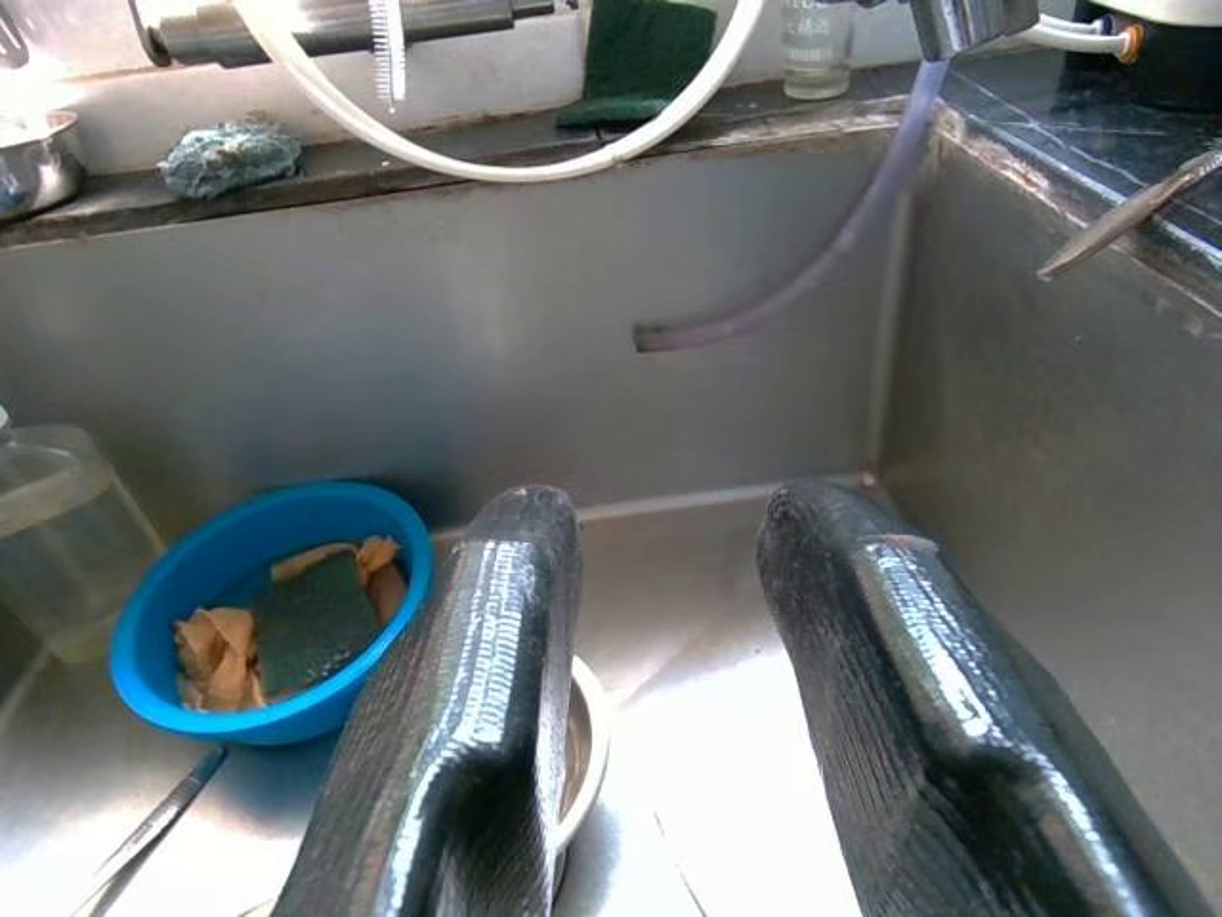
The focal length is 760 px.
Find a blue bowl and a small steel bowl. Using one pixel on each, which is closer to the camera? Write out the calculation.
Blue bowl: pixel (218, 564), depth ~ 42.8 cm
Small steel bowl: pixel (41, 161), depth ~ 34.5 cm
Comparison: 34.5 < 42.8
Closer to the camera: small steel bowl
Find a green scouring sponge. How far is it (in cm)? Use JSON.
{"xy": [316, 619], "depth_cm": 40.4}
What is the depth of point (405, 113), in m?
0.37
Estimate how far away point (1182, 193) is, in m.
0.23
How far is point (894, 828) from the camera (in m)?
0.06
